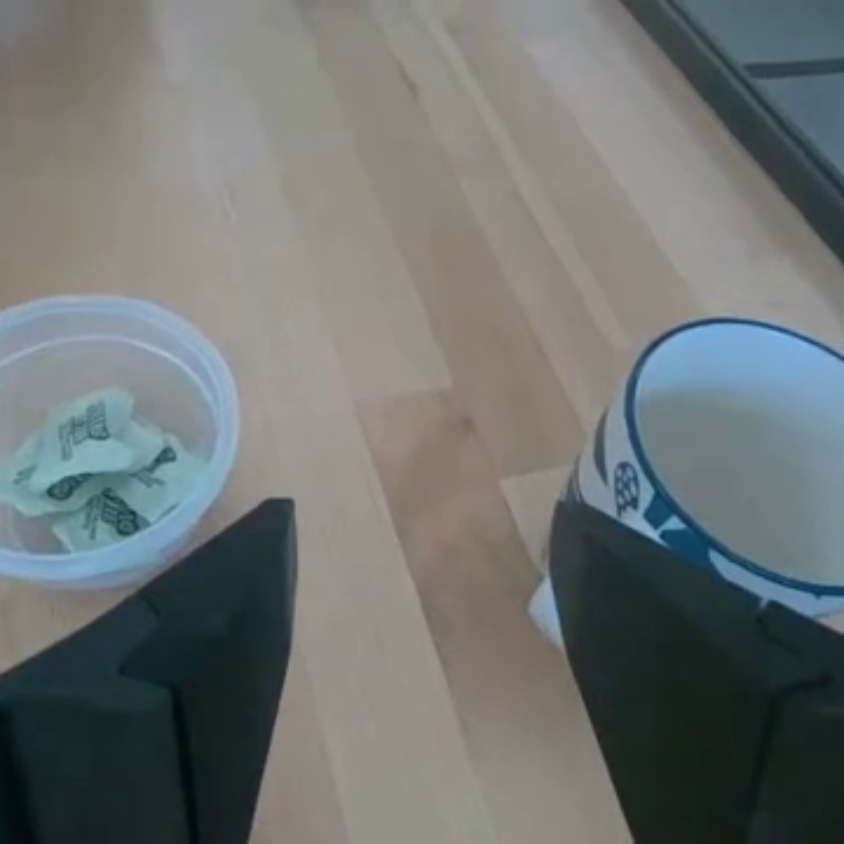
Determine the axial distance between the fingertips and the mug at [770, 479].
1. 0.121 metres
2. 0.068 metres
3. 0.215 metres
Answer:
1
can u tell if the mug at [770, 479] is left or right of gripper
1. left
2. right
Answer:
2
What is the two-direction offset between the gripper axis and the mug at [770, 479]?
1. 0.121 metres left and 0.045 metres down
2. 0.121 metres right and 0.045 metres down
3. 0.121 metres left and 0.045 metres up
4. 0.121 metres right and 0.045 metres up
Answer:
2
